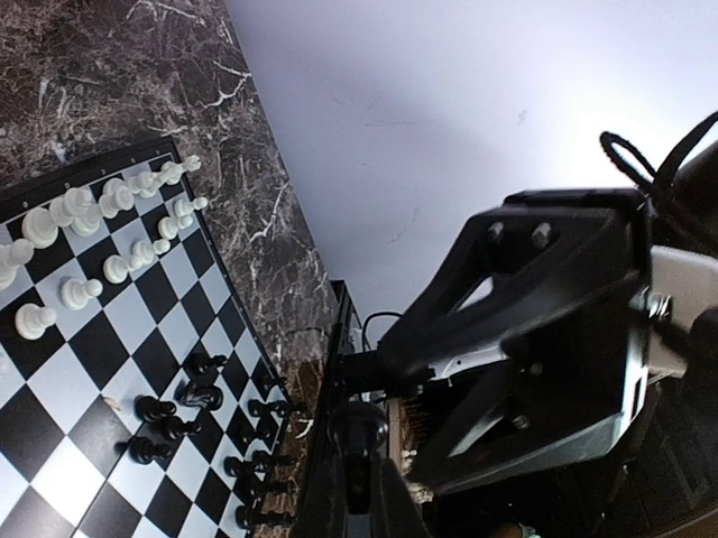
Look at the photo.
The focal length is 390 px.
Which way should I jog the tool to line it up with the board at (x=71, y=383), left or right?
Left.
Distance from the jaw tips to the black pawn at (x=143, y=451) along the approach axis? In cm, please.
5.2 cm.
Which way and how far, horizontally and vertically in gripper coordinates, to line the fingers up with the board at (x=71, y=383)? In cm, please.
Left: 13.5 cm and down: 2.1 cm.
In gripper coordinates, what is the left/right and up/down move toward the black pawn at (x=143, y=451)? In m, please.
Left: 0.112 m and down: 0.069 m.
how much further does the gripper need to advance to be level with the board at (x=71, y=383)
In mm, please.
47 mm.
